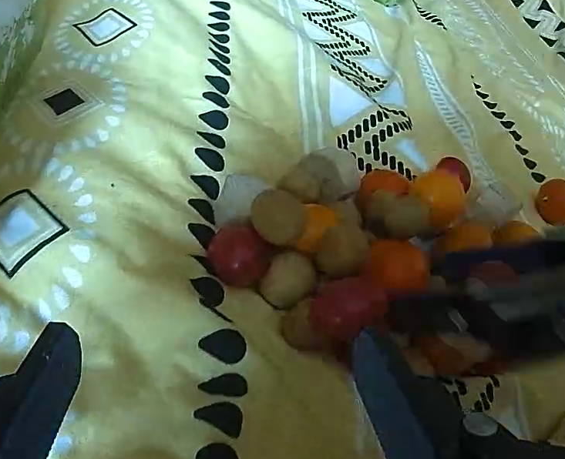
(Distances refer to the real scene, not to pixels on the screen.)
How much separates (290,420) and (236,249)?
0.079m

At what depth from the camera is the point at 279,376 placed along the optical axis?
0.187 metres

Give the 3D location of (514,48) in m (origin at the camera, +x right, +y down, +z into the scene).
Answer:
(0.396, -0.294, 0.685)

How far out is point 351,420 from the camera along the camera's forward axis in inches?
7.40

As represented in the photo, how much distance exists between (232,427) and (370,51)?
0.405 meters

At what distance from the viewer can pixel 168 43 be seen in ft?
1.000

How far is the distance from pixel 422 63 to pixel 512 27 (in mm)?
440

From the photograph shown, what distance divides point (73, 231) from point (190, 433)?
97 millimetres

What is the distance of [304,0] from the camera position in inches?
19.44

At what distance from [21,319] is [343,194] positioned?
0.181m

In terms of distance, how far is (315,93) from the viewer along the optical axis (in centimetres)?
34.0

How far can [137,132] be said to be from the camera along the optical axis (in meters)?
0.247

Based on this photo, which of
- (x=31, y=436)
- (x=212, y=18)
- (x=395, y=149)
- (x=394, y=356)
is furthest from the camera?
(x=212, y=18)

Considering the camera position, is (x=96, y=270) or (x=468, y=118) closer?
(x=96, y=270)

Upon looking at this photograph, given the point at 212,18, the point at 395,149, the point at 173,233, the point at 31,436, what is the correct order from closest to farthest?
the point at 31,436, the point at 173,233, the point at 395,149, the point at 212,18

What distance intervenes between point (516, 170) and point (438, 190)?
0.183 metres

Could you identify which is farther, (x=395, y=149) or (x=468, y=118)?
(x=468, y=118)

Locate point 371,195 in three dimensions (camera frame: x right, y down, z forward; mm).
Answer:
(51, -19, 269)

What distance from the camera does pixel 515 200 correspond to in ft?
1.040

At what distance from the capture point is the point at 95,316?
0.568 ft

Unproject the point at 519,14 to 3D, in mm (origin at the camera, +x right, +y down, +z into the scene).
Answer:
(485, -415, 790)

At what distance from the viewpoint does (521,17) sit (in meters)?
0.783

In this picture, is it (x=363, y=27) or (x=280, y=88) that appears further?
(x=363, y=27)
